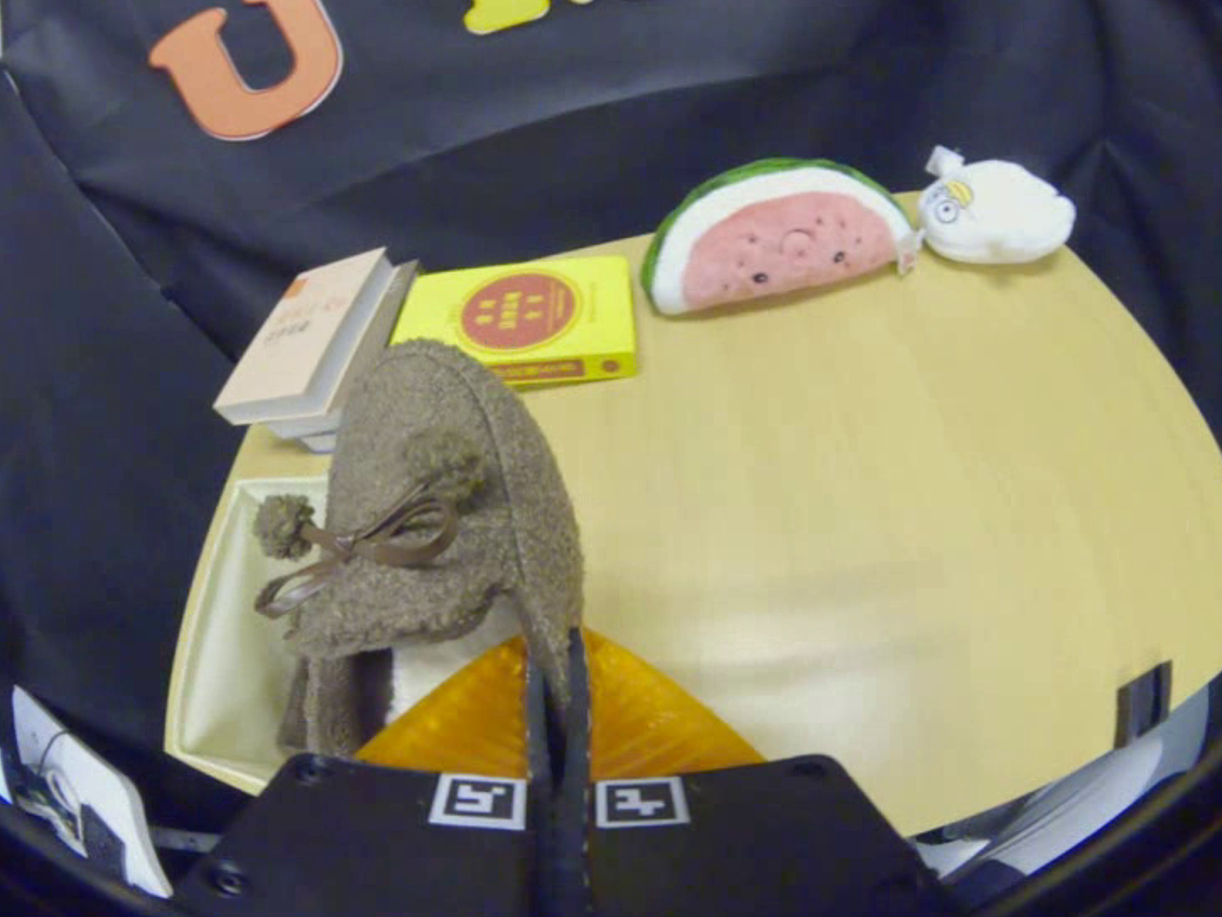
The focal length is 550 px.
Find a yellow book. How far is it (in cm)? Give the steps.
Location: (539, 314)
Edges: (392, 336), (634, 314)
Apparent size = √((634 - 392)² + (336 - 314)²) = 243 px
Real size ≈ 26.9 cm
Distance = focal length · real size / apparent size = 550 · 26.9 / 243 = 60.9 cm
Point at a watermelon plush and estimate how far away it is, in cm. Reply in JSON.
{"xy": [787, 227], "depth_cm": 49.4}
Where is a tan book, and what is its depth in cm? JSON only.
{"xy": [291, 365], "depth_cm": 54.8}
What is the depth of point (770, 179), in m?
0.49
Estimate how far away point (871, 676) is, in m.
0.28
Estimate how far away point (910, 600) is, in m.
0.31
